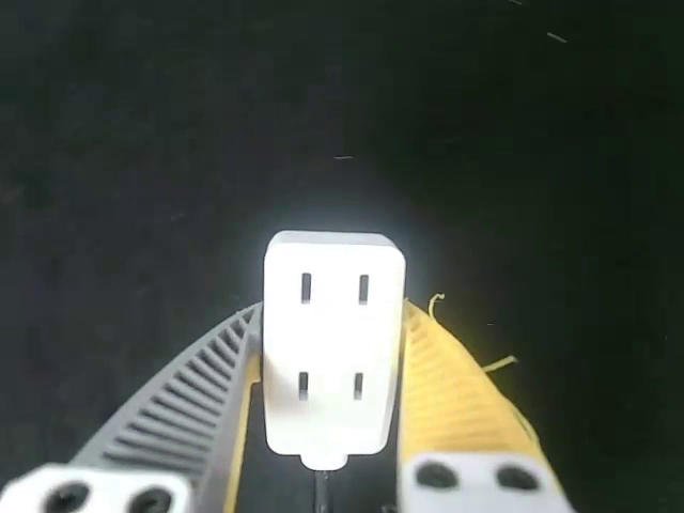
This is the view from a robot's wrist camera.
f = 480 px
the surface at [169, 292] / the surface at [654, 371] distance	21.5 centimeters.
the surface at [654, 371] camera distance	21.4 centimeters.
distance camera to the surface at [169, 292]	20.8 centimeters.
